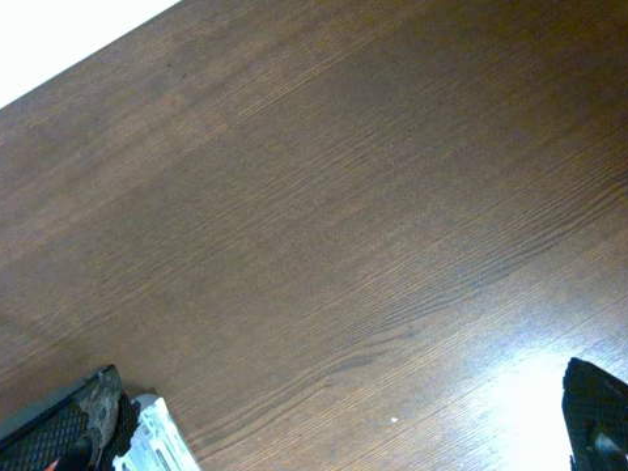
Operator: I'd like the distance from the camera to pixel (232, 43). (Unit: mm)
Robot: Depth: 447 mm.
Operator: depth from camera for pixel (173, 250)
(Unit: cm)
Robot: Estimated at 43.3 cm.
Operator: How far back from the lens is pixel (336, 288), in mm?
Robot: 421 mm.
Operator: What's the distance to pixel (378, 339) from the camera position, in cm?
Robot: The depth is 41.4 cm.
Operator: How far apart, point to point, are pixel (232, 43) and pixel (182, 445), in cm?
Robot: About 40.6 cm apart.
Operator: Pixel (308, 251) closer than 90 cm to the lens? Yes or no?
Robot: yes
